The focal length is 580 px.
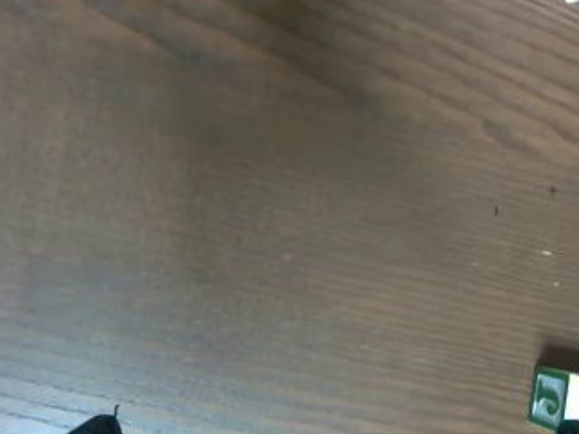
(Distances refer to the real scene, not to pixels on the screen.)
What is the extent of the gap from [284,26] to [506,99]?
12.7 cm

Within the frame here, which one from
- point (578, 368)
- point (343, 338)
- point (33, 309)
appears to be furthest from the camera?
point (578, 368)

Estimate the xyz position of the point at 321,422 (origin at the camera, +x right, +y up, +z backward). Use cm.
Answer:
(1.6, -9.8, -27.4)

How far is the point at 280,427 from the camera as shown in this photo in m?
0.270

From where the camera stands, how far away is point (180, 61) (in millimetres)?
284

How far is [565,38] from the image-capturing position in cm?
32.8

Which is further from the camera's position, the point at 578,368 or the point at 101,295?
the point at 578,368

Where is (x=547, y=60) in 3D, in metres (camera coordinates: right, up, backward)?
(0.147, 0.089, -0.324)

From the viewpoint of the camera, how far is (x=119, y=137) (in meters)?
0.274

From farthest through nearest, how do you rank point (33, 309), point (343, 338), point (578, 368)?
point (578, 368)
point (343, 338)
point (33, 309)

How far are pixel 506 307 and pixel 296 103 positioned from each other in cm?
15.3

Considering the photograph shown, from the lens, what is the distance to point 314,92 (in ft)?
0.969

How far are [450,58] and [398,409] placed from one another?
18.7cm

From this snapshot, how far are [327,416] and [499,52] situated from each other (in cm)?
21.6

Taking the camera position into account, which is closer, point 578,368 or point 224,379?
point 224,379

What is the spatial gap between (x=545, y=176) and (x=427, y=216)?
0.076m

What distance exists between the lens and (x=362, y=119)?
298mm

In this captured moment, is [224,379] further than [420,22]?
No

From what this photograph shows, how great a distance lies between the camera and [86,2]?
0.918ft

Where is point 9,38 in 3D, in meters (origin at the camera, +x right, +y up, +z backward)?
(-0.123, 0.079, -0.271)

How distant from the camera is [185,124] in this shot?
0.281 m

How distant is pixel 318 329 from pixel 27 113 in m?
0.163

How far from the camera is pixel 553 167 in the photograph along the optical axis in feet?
1.037
